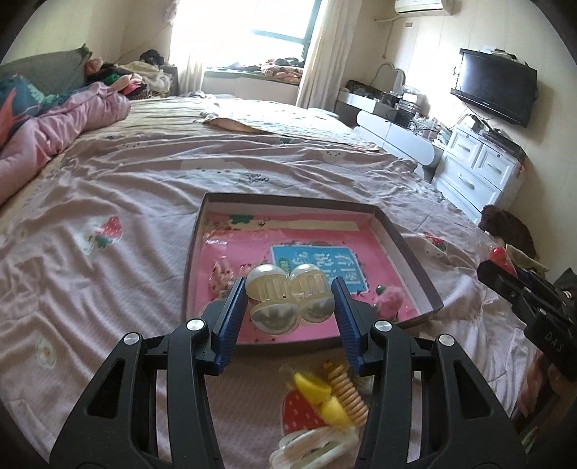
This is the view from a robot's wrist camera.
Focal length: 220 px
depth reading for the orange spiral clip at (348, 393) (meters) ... 0.147
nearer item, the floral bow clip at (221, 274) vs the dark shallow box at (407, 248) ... floral bow clip
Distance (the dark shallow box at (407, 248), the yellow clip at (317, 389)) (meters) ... 0.255
